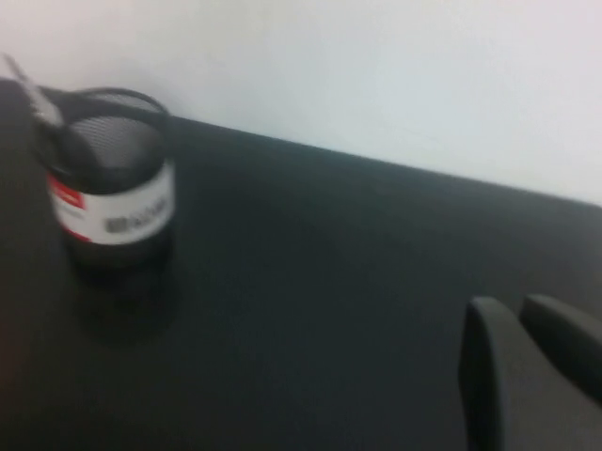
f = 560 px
Which of these is closer to the viewer: the surface at 578,420 or the surface at 338,122?
=> The surface at 578,420.
I want to know how far the surface at 180,369 is from the camera. A rough figure will do. Write numbers in words.
=> Four hundred nine millimetres.
Does the camera see the surface at 314,292 at a greater distance than the surface at 516,178?
=> No.
At what distance from the camera does the surface at 560,261 appear? A rough figure will do. Write numbers in words.
=> Five hundred eighty-seven millimetres.
How far does the surface at 443,256 lie from the point of view of this shot? A rough figure will do. Write numbers in words.
=> Five hundred sixty-three millimetres.
